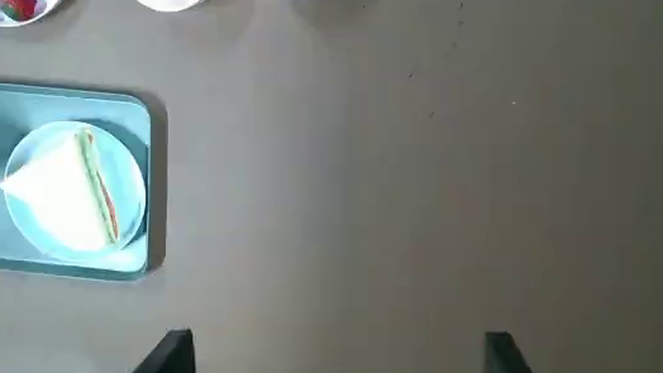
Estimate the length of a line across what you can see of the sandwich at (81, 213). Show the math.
Physical size ≈ 13.6 cm
Edges: (42, 154), (104, 248)
Apparent size = √((104 − 42)² + (248 − 154)²) = 113 px
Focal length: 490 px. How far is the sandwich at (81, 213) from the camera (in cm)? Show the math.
Depth = focal length × physical size ÷ apparent size = 490 × 13.6 ÷ 113 = 59.0 cm
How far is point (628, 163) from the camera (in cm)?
61.5
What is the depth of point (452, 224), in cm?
63.7
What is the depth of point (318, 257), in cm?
65.2
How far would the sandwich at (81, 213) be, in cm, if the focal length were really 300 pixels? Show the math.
Depth = focal length × physical size ÷ apparent size = 300 × 13.6 ÷ 113 = 36.1 cm
